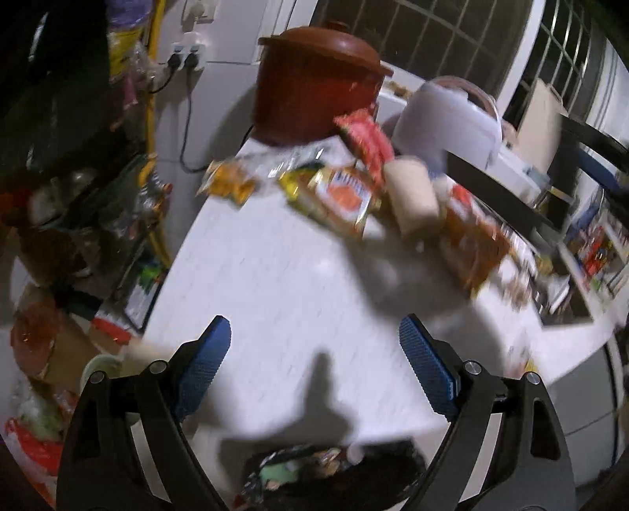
Determine whether the surface at (x=173, y=364) is positioned at a distance of less than 3cm from the camera.
no
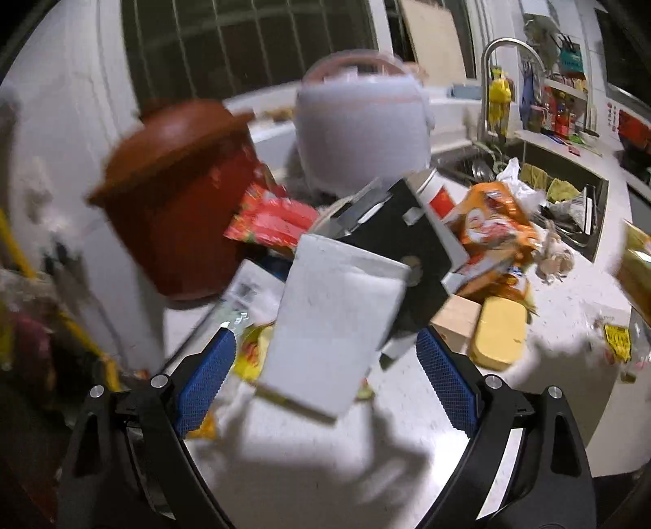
Determine whether the surface at (x=271, y=383) is positioned at a distance of less than 19cm from the camera.
yes
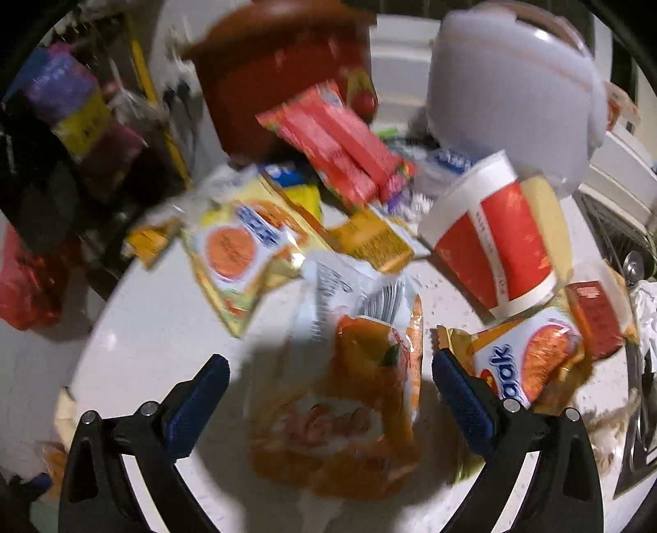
Determine whether the surface at (x=544, y=310) is positioned at a distance of less than 20cm from the camera.
yes
